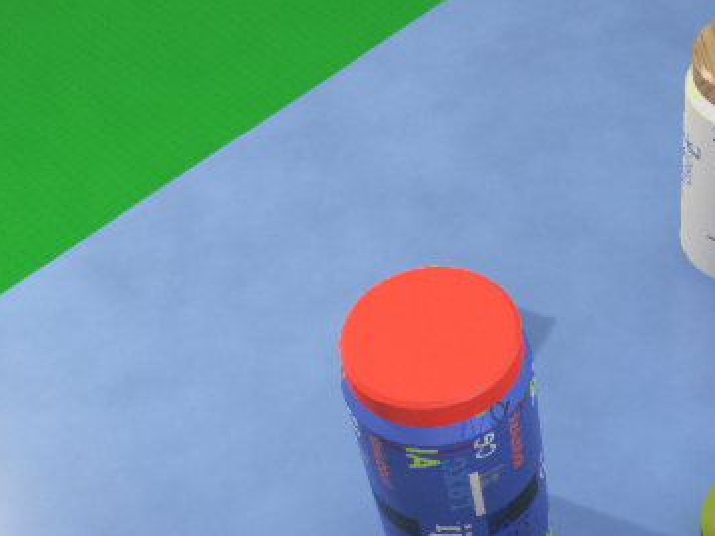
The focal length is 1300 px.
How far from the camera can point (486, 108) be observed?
0.758 m

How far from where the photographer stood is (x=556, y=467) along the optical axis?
58.7 centimetres

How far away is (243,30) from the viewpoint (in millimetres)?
2091

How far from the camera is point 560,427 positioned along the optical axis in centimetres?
60.1

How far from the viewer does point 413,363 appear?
452mm

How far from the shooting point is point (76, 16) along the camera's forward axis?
2.179 m
